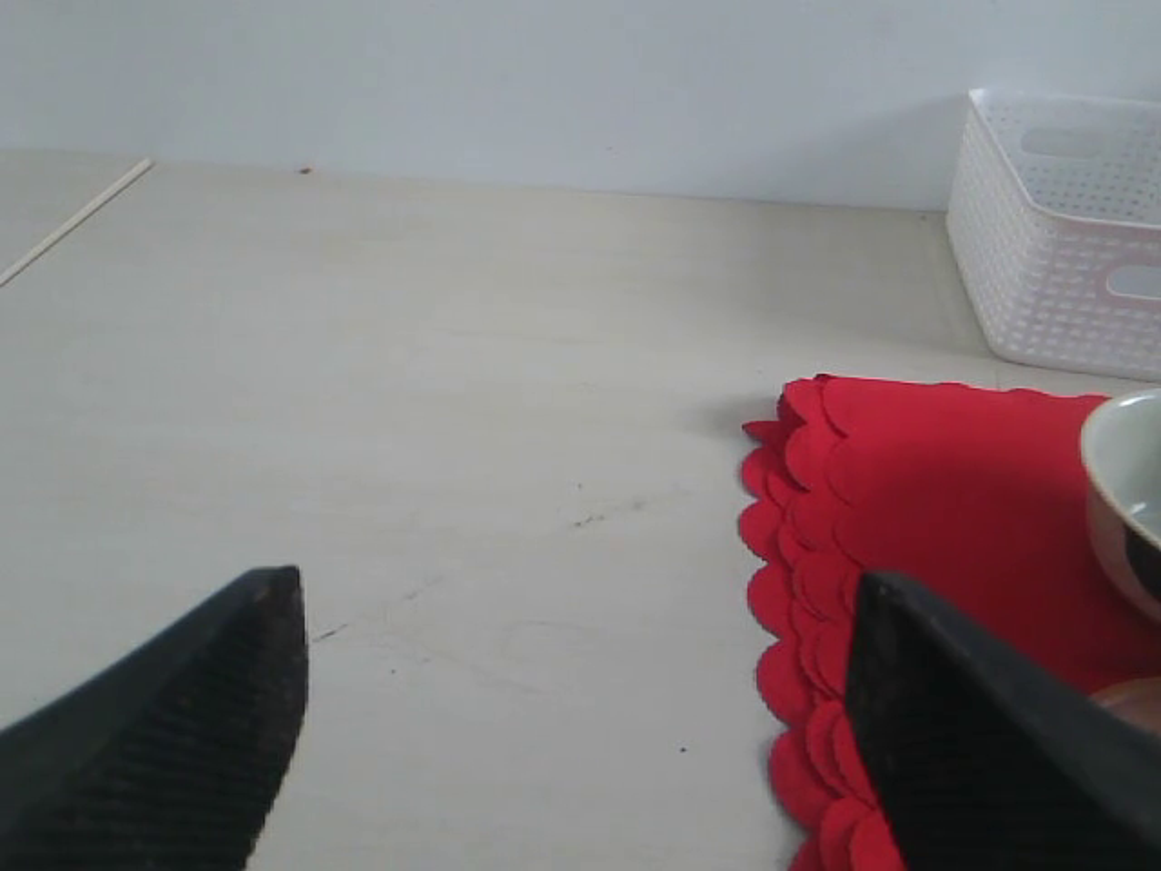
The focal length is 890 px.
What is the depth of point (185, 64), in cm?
59.1
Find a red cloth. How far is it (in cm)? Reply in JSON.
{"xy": [949, 485], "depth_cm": 35.0}
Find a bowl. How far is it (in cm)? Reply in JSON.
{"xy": [1121, 430], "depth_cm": 32.6}
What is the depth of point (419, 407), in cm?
40.5
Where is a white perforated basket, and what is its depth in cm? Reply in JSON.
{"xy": [1054, 216], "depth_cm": 40.0}
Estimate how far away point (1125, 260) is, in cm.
40.0
